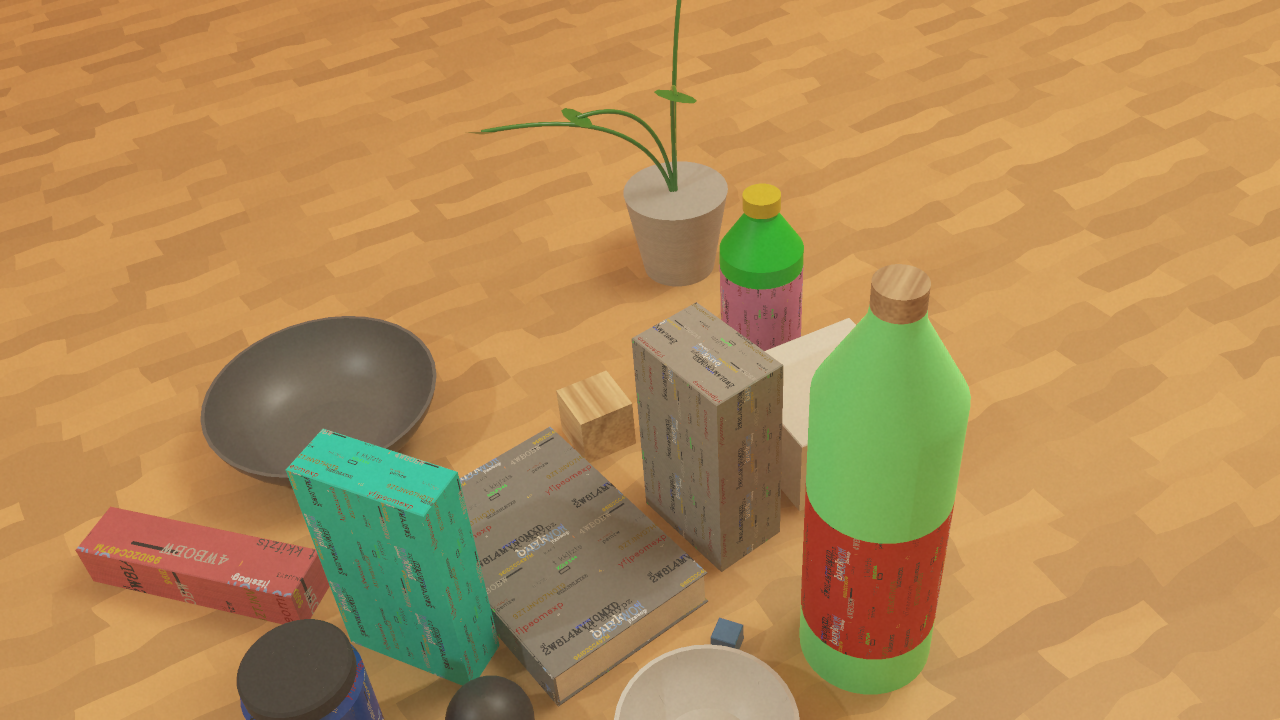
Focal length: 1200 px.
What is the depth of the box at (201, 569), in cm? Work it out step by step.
Actual span ≈ 5.5 cm
Endpoints: (195, 603), (210, 528)
Span in the image = sqrt((210 - 195)^2 + (603 - 528)^2) = 76 px
Distance = focal length * actual span / span in the image = 1200 * 5.5 / 76 = 86.8 cm
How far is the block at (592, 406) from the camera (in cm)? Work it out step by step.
Actual span ≈ 6.3 cm
Endpoints: (582, 380), (612, 453)
Span in the image = sqrt((612 - 582)^2 + (453 - 380)^2) = 79 px
Distance = focal length * actual span / span in the image = 1200 * 6.3 / 79 = 95.7 cm
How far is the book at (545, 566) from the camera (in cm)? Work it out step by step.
Actual span ≈ 12.9 cm
Endpoints: (490, 605), (633, 505)
Span in the image = sqrt((633 - 490)^2 + (605 - 505)^2) = 174 px
Distance = focal length * actual span / span in the image = 1200 * 12.9 / 174 = 89.0 cm
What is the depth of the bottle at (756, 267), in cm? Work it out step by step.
Actual span ≈ 6.5 cm
Endpoints: (720, 267), (802, 267)
Span in the image = 802 - 720 = 82 px
Distance = focal length * actual span / span in the image = 1200 * 6.5 / 82 = 95.1 cm
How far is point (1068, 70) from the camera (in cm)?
137.5
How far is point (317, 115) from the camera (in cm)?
140.7
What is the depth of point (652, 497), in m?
0.91
